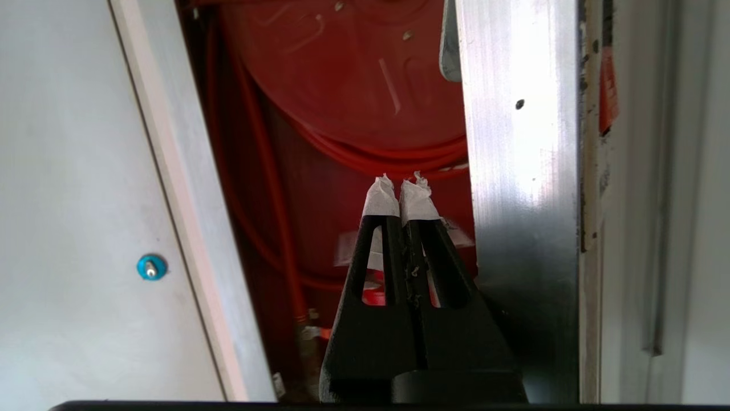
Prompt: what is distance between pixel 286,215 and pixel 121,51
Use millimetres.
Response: ~371 millimeters

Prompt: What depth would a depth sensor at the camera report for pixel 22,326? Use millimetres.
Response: Roughly 645 millimeters from the viewpoint.

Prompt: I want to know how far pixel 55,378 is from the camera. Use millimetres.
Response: Estimated at 676 millimeters.

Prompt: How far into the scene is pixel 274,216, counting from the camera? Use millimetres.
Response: Looks like 594 millimeters.

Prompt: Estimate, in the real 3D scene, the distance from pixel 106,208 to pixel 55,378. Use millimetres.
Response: About 339 millimeters apart.

